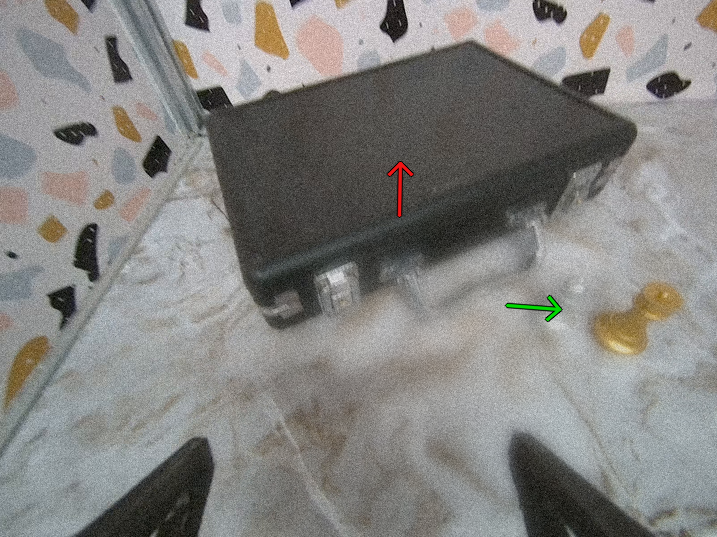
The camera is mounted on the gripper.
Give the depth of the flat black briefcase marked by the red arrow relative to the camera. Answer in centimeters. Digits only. 21.1
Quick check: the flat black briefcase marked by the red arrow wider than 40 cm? No
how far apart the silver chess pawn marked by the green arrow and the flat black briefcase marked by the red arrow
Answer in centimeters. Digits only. 13.9
